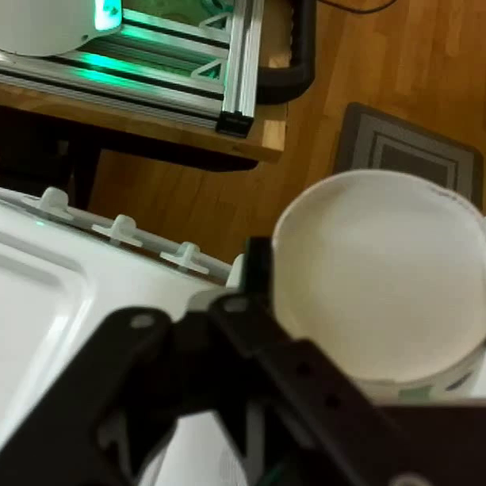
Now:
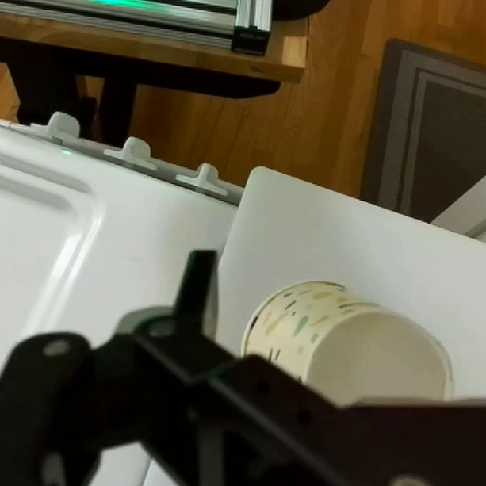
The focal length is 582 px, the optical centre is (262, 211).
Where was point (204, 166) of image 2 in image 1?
[189, 245]
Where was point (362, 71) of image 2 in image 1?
[323, 131]
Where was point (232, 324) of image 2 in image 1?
hidden
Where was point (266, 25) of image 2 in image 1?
[250, 111]
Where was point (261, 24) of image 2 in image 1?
[245, 110]
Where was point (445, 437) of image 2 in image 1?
on the gripper
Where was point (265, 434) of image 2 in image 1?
on the gripper
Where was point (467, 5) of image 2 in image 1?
[422, 75]
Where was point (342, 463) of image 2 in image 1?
on the gripper
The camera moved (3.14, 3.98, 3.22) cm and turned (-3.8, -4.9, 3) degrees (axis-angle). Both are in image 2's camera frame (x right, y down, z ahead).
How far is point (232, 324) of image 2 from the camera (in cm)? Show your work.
Match in image 1: hidden, so can't triangulate
Estimated depth ≈ 43.0 cm
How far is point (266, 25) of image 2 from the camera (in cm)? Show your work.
Match in image 1: (250, 111)
Lens distortion: small
Without the rotation = (250, 111) rotated by (3.8, 4.9, -3) degrees = (294, 70)
Shift in y = 70 - 25 = 45 px
Pixels from centre = 70 - 211 = -141 px
Depth = (focal length × move down - pixels from centre × move ahead) / shift = (582 × 3.98 - (-141) × 3.22) / 45 = (2316.36 - (-454.02)) / 45 = 2770.38 / 45 = 61.6 cm
